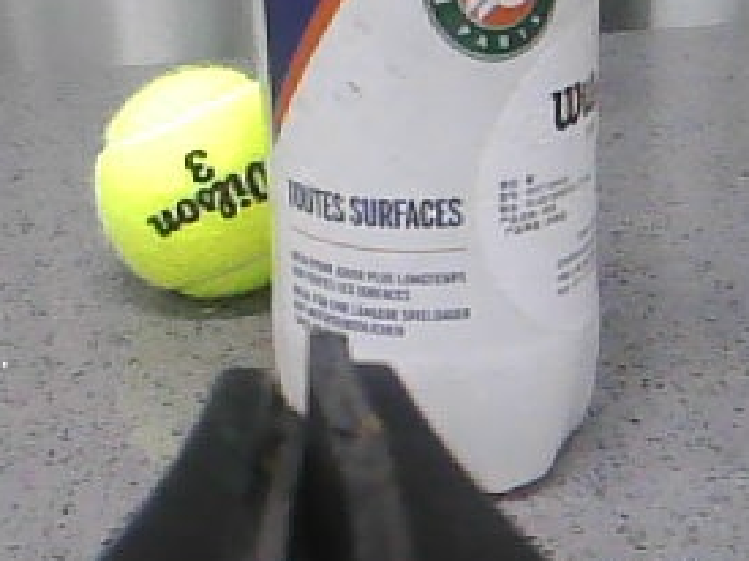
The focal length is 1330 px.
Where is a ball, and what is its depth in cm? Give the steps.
Position in the image: (178, 175)
Endpoints: (183, 69), (183, 292)
Apparent size = 292 − 69 = 223 px
Actual size ≈ 6.5 cm
Depth = focal length × actual size / apparent size = 1330 × 6.5 / 223 = 38.8 cm
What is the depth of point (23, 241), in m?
0.46
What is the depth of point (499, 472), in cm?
28.7
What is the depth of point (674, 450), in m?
0.30
